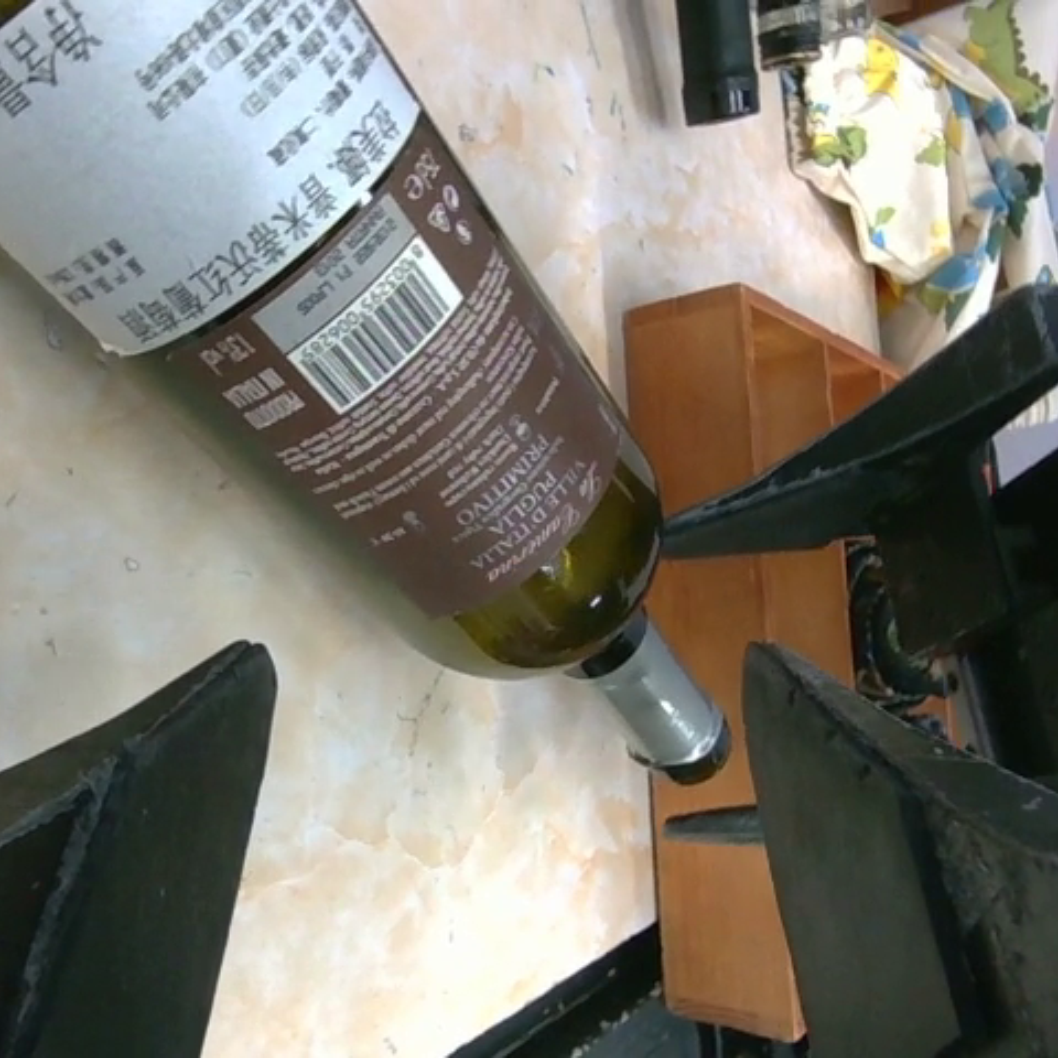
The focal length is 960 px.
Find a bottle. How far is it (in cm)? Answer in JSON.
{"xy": [190, 153], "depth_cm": 13.2}
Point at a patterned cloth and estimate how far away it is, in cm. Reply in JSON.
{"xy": [922, 109], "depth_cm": 56.1}
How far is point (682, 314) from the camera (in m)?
0.345
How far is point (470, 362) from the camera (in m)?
0.169
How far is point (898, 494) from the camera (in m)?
0.253
